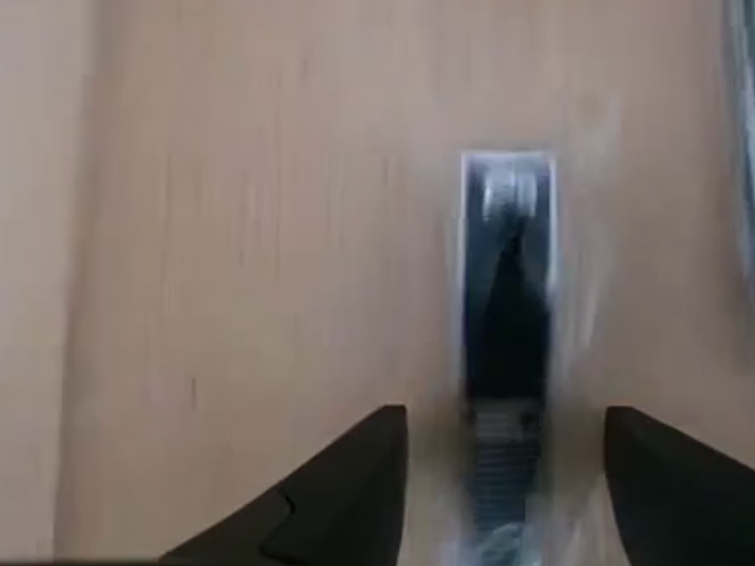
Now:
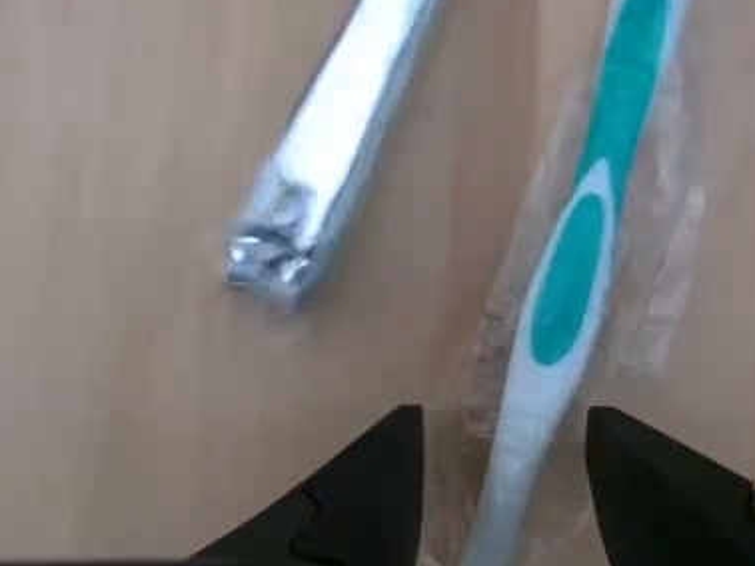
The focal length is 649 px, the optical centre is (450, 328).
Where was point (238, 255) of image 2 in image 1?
moved
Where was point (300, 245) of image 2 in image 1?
moved
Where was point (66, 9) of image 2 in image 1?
[388, 11]
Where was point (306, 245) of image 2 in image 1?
moved
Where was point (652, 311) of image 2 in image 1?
out of view
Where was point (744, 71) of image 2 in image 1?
out of view
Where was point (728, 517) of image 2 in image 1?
on the gripper
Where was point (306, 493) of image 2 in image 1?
on the gripper
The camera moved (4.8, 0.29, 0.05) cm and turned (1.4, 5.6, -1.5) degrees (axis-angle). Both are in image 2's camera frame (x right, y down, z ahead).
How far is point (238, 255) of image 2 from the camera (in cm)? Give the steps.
In image 1: it moved, so can't triangulate
Estimated depth ≈ 10.9 cm
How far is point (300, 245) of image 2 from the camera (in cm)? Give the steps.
In image 1: it moved, so can't triangulate
Estimated depth ≈ 11.0 cm
